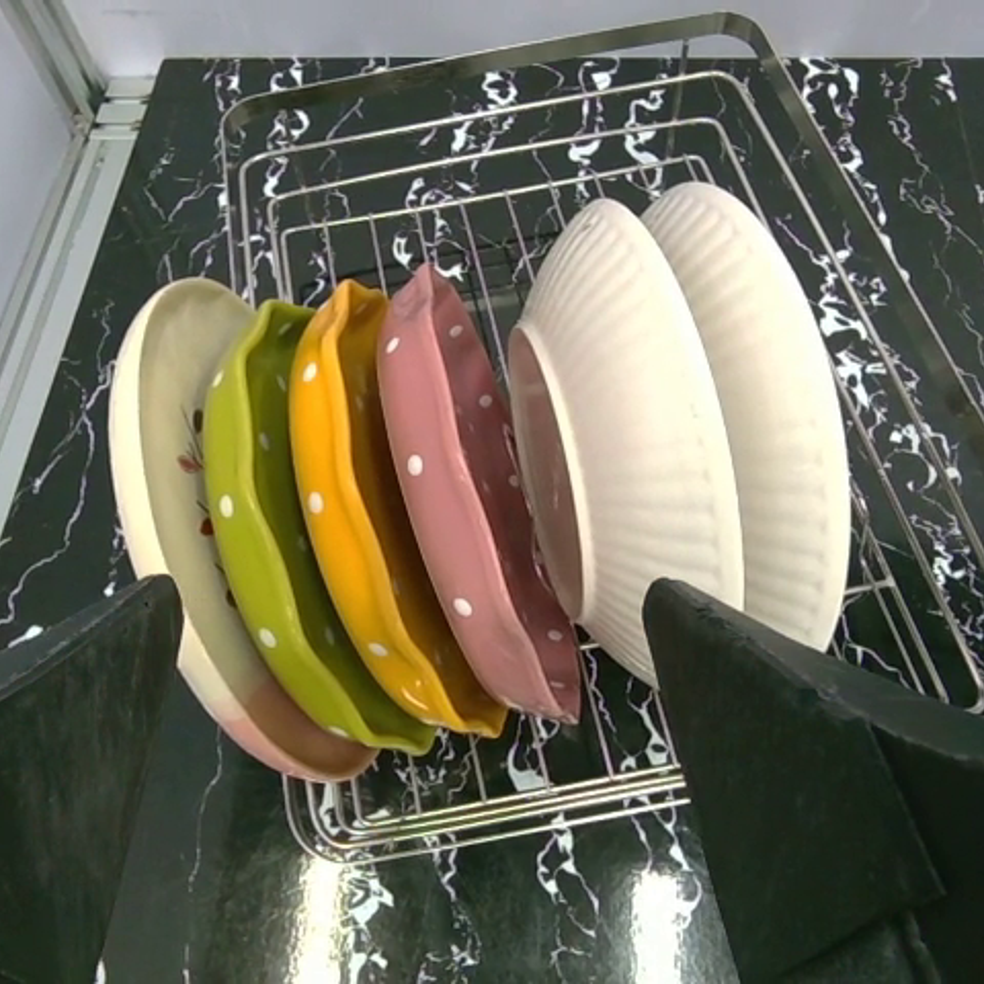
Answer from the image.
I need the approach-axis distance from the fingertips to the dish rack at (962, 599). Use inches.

About 6 inches

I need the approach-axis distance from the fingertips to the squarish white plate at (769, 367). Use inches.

About 4 inches

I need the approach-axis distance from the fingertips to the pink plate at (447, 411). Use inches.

About 4 inches

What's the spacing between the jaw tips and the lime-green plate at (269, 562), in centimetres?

About 11 centimetres

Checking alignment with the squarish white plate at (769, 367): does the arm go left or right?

Right

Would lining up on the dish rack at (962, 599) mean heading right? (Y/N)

Y

